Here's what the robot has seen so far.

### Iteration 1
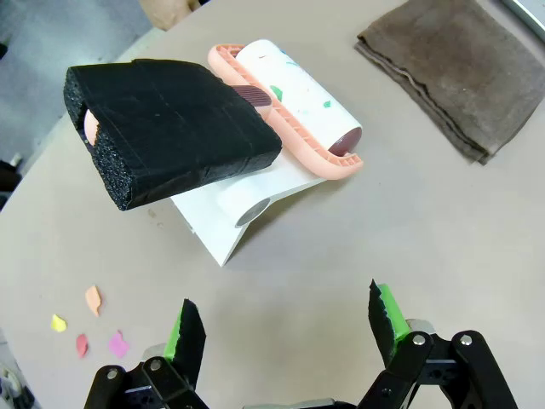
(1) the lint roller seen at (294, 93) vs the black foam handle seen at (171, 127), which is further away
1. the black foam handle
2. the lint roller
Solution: 2
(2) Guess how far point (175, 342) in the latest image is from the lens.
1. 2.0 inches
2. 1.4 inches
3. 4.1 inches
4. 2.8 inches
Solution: 3

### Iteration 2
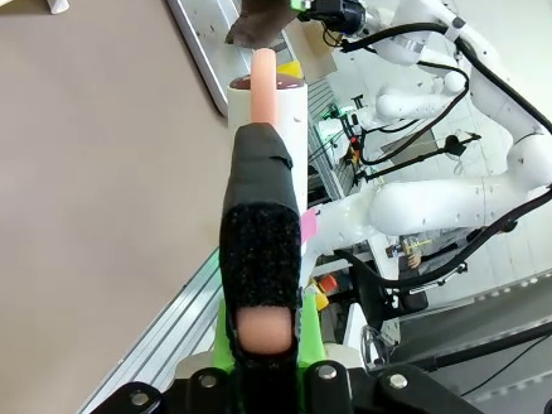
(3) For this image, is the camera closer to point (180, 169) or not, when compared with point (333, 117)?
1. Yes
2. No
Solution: 1
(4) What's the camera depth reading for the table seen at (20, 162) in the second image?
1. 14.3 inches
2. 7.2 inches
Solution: 1
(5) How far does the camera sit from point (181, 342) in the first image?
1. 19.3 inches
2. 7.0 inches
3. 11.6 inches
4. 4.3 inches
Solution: 4

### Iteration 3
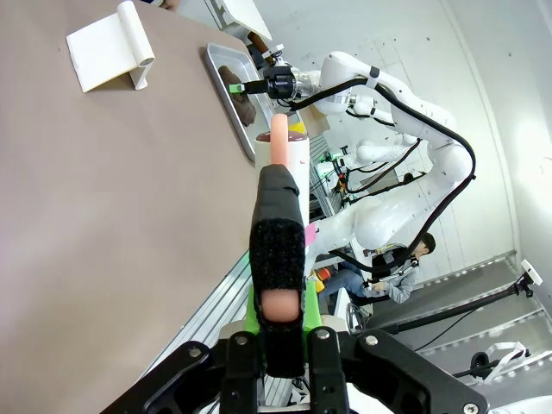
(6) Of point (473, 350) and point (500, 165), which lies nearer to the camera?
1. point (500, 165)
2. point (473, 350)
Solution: 2
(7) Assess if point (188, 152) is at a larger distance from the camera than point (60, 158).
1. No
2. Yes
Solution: 2

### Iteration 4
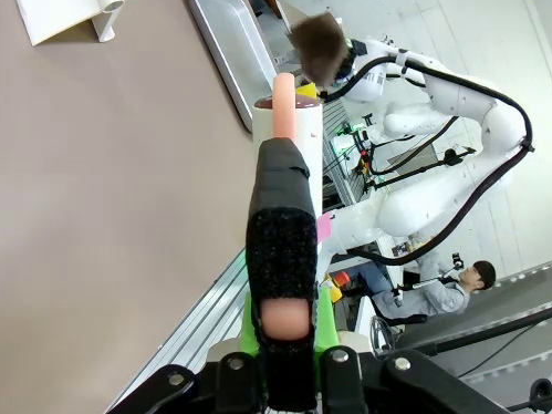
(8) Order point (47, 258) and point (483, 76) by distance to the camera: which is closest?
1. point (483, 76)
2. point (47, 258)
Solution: 2
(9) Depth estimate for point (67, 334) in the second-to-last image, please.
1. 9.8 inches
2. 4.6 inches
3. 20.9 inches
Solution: 1
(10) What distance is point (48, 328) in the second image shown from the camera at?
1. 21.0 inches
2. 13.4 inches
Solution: 2

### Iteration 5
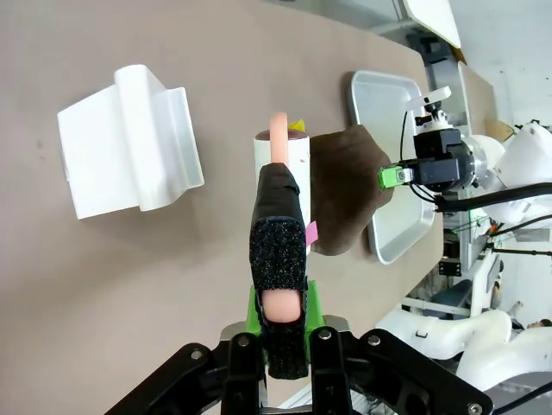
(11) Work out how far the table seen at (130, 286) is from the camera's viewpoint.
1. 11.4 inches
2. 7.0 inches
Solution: 1
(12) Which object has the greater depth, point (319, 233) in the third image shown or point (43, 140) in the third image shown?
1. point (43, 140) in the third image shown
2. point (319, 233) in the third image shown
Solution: 2
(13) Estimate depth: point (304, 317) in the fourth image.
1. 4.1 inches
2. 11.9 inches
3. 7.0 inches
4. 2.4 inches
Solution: 1
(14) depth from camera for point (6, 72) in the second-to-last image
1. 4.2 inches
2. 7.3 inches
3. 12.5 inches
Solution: 3
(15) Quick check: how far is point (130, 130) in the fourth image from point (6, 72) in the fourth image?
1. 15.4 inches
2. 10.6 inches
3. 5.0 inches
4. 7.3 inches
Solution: 4
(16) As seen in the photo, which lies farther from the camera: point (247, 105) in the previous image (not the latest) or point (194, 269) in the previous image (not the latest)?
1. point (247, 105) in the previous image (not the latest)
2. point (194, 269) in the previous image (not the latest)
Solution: 1
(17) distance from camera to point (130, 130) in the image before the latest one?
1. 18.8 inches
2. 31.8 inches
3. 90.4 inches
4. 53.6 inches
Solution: 1
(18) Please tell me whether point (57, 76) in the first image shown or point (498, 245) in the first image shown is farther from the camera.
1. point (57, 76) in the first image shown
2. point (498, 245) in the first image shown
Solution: 1
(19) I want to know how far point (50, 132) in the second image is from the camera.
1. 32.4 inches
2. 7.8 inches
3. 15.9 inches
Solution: 3
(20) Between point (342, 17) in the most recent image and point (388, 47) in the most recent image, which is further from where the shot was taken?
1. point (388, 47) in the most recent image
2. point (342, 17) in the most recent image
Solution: 2
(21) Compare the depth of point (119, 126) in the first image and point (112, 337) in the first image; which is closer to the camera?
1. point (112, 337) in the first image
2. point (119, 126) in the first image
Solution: 2
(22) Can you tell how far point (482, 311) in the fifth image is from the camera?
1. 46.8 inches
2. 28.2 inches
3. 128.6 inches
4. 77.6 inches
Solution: 4
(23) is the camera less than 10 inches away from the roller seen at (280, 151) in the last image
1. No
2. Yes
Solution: 2
